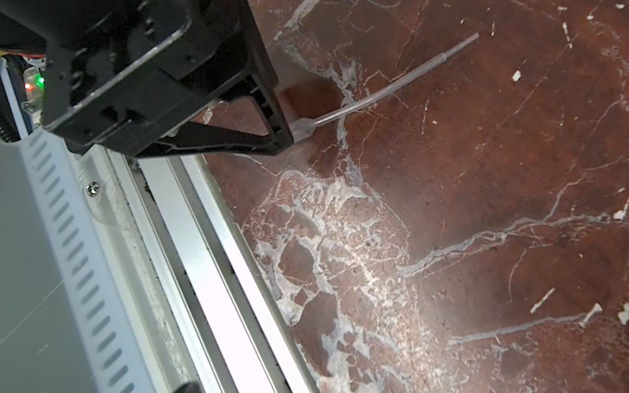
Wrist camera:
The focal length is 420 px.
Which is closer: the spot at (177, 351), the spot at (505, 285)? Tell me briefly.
The nearer one is the spot at (505, 285).
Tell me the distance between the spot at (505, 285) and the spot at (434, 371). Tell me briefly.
Just about 5.3 centimeters.
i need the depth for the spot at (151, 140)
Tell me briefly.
Roughly 19.1 centimeters from the viewpoint.
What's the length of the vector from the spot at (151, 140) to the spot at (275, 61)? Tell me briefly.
Roughly 11.5 centimeters.
